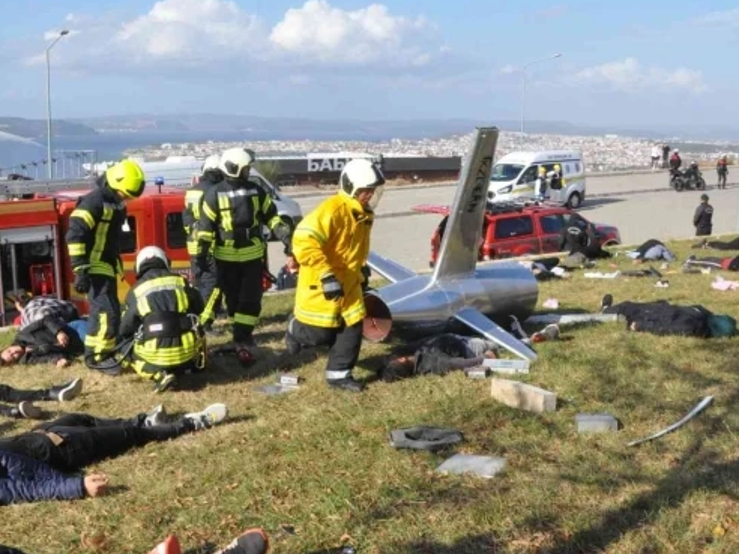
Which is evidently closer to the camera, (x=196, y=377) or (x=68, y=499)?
(x=68, y=499)

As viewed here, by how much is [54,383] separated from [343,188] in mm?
3122

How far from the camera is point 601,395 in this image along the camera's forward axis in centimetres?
651

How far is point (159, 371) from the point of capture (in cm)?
678

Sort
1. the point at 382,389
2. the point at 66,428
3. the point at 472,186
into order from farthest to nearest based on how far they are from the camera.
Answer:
the point at 472,186, the point at 382,389, the point at 66,428

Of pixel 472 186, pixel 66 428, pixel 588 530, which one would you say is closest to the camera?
pixel 588 530

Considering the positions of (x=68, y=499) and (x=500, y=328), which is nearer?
(x=68, y=499)

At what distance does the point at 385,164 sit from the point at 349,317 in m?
38.6

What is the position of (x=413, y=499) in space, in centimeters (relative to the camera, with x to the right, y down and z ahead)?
(24, 123, 472)

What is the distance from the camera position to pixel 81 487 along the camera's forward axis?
15.7 ft

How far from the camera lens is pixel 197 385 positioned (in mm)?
7039

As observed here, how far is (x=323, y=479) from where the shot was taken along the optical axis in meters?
5.01

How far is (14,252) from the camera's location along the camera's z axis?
1231 centimetres

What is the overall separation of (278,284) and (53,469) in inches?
316

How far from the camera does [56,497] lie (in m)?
4.74

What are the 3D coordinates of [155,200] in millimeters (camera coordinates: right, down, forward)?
(-3436, -1228, 13224)

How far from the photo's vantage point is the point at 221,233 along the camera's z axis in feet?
26.1

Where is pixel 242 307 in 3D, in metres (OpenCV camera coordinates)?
(-1.23, 0.29, 8.07)

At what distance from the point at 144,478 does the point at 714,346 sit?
5354 mm

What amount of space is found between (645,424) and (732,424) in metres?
0.57

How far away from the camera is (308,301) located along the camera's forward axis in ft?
21.7

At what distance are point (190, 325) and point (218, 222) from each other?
138cm
